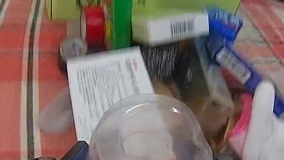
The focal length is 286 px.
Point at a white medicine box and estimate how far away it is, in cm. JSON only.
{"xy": [108, 85], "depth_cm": 23.1}
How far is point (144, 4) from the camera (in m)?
0.364
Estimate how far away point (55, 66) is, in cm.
28.7
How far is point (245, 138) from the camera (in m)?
0.215
